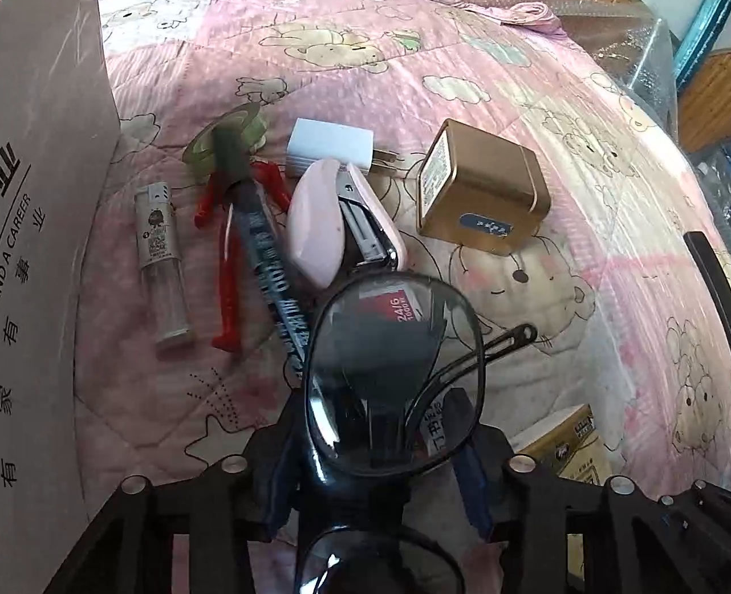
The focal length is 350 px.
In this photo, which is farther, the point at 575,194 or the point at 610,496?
the point at 575,194

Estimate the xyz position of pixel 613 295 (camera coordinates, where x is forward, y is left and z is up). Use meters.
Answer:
(0.192, -0.165, 0.002)

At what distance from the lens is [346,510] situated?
0.280ft

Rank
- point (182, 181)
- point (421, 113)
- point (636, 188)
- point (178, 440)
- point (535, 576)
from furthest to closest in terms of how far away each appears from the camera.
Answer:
point (636, 188) → point (421, 113) → point (182, 181) → point (178, 440) → point (535, 576)

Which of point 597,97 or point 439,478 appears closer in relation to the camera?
point 439,478

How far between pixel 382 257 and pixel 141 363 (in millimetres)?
107

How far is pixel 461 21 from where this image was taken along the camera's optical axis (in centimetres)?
37.6

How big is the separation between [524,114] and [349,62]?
6.48 inches

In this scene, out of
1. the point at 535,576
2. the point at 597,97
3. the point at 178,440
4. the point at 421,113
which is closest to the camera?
the point at 535,576

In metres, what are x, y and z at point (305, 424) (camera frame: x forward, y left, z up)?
(0.094, 0.017, -0.036)

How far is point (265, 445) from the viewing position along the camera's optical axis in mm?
84

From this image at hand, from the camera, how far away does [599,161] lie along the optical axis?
27.5 centimetres

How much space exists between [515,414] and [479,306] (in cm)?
5.4

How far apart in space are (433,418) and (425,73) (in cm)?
28.4

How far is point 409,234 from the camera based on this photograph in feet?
0.560

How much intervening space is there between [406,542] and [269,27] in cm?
38.3

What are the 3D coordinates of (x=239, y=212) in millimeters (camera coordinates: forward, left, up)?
(130, 50, 33)

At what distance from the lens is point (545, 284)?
0.178 meters

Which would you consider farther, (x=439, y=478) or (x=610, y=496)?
(x=439, y=478)

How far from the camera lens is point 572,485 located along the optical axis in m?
0.066

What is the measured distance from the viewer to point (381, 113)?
0.696ft

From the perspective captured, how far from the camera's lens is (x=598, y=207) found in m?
0.233

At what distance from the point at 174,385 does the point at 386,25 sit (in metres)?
0.392
